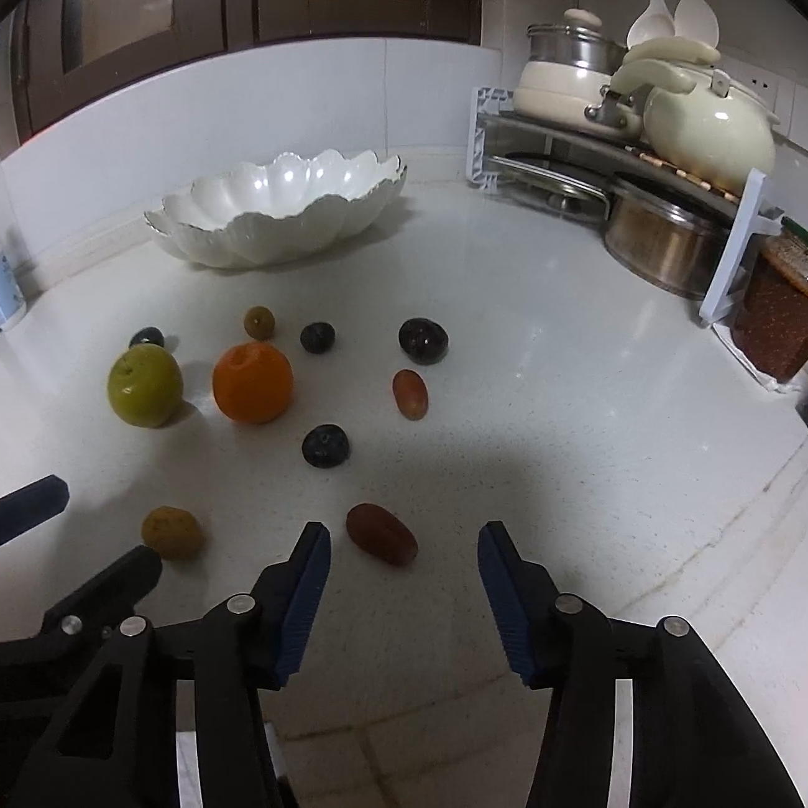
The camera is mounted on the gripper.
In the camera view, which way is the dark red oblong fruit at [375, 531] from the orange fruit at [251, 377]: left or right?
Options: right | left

right

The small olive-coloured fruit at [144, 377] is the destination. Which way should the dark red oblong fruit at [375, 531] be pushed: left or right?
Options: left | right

left

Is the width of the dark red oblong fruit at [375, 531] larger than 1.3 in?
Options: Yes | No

No

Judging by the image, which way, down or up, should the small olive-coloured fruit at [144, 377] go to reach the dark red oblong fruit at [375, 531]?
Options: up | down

down

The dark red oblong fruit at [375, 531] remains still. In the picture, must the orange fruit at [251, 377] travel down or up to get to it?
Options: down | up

down

